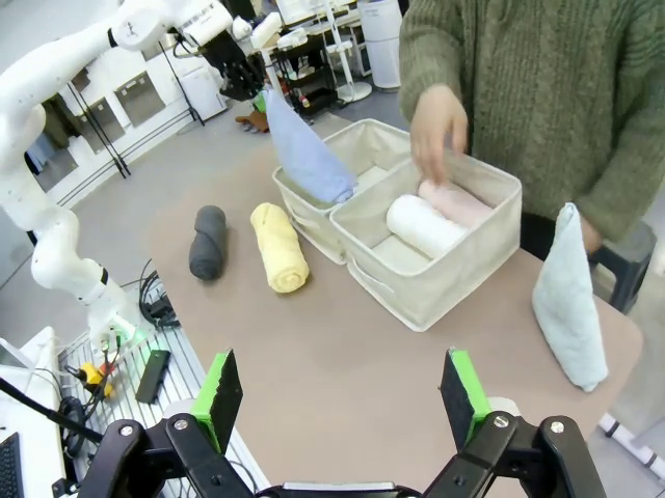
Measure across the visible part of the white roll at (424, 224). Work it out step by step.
True size ≈ 7.8 cm
Endpoints: (410, 244), (434, 210)
Apparent size = √((434 − 410)² + (244 − 210)²) = 42 px
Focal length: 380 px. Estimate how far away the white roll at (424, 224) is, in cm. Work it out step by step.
Depth = focal length × true size / apparent size = 380 × 7.8 / 42 = 70.6 cm
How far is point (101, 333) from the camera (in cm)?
90.2
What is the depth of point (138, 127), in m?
3.830
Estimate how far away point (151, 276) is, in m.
1.079
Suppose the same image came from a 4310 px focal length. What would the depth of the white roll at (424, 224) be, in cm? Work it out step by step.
Depth = focal length × true size / apparent size = 4310 × 7.8 / 42 = 800.4 cm
